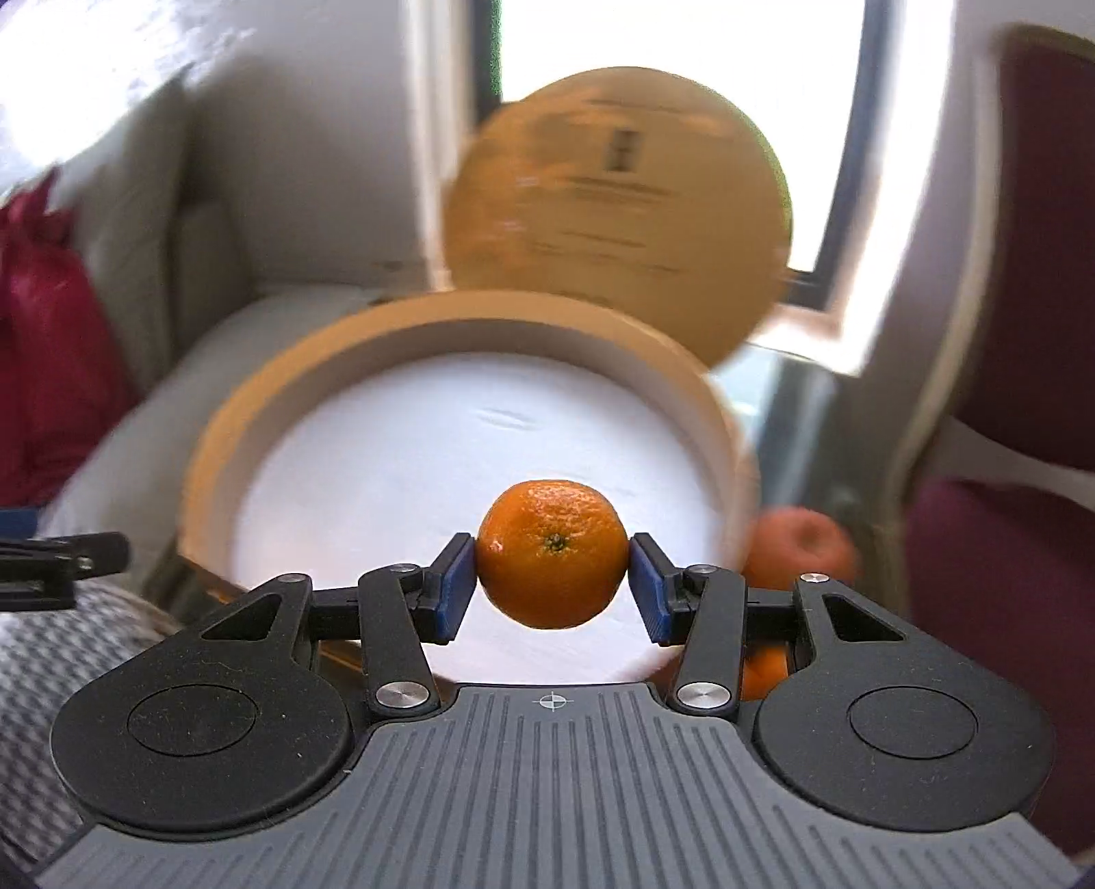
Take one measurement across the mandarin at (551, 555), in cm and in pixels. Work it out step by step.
True size ≈ 3.8 cm
Endpoints: (551, 479), (551, 630)
Size in pixels = 630 − 479 = 151 px
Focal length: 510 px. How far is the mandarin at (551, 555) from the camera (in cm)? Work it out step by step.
Depth = focal length × true size ÷ size in pixels = 510 × 3.8 ÷ 151 = 12.8 cm
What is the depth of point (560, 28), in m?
0.454
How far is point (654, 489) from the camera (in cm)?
36.5
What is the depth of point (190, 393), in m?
0.435
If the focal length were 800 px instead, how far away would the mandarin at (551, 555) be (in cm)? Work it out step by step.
Depth = focal length × true size ÷ size in pixels = 800 × 3.8 ÷ 151 = 20.1 cm
